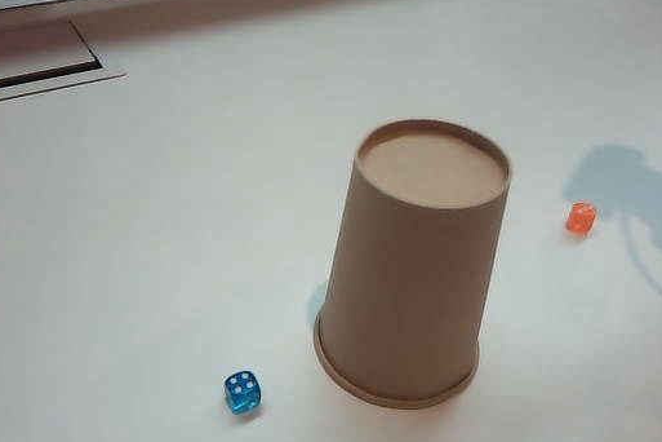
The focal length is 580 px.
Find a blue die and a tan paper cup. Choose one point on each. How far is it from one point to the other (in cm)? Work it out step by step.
Blue die: at (244, 393), depth ≈ 22.4 cm
Tan paper cup: at (412, 269), depth ≈ 19.4 cm
Offset in the image plane ≈ 7.6 cm
Depth offset = 22.4 - 19.4 = 3.0 cm
Straight-line distance = √(offset in the image plane² + depth offset²) = √(7.6² + 3.0²) = 8.2 cm
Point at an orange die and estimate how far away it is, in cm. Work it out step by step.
Pixel: (582, 219)
Edge pixels: (574, 236), (588, 202)
Size in pixels = √((588 - 574)² + (236 - 202)²) = 37 px
Physical size ≈ 1.9 cm
Depth = focal length × physical size / size in pixels = 580 × 1.9 / 37 = 29.8 cm
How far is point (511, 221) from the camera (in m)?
0.326
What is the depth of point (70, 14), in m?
0.484
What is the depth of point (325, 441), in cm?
22.4
